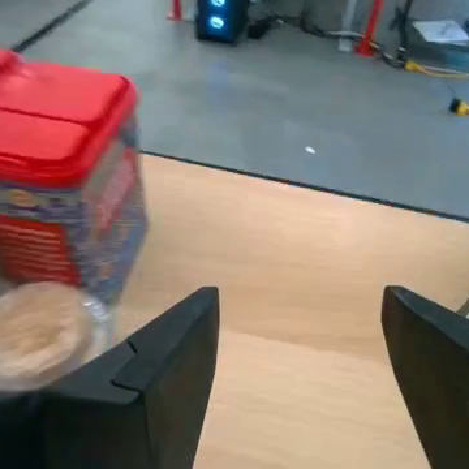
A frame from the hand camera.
Where would you grab the red-lidded jar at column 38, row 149, its left or right side, to pull it out toward the nearest side edge of the image?
=> left
Cropping away the half of the image with the red-lidded jar, which half would be kept, right or left?
=> right
